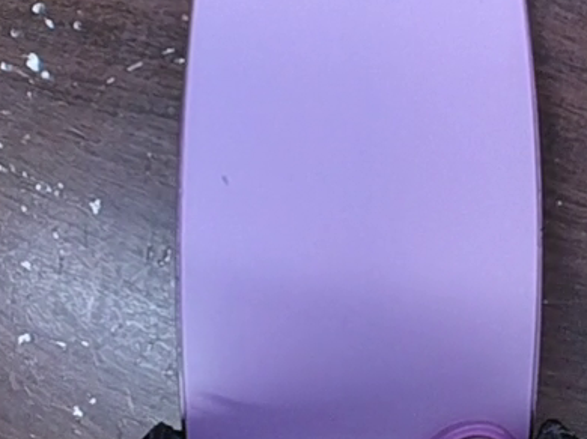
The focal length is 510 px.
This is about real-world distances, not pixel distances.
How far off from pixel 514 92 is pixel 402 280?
4.2cm

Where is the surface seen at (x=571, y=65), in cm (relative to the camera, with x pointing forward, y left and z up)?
(9.8, -6.2, 3.4)

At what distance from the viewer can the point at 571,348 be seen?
0.10m

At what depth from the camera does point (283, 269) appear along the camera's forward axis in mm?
94

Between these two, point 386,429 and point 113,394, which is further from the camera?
point 113,394

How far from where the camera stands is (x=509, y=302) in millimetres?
90

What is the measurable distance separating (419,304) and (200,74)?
61 millimetres

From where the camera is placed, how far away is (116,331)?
0.403ft

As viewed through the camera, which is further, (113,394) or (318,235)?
(113,394)

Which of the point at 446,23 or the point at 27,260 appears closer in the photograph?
the point at 446,23

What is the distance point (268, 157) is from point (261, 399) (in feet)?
0.15

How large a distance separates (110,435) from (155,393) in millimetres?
22

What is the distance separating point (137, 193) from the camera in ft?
0.39

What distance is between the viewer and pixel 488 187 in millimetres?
90

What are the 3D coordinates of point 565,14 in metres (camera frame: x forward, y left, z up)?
(0.097, -0.061, 0.046)

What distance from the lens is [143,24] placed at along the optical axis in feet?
0.38

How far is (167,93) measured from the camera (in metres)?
0.12

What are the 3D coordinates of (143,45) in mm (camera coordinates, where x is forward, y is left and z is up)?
(116, 37, 41)

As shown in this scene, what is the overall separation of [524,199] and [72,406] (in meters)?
0.12

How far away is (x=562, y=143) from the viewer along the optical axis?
10.0cm

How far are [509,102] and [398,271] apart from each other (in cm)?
3.9
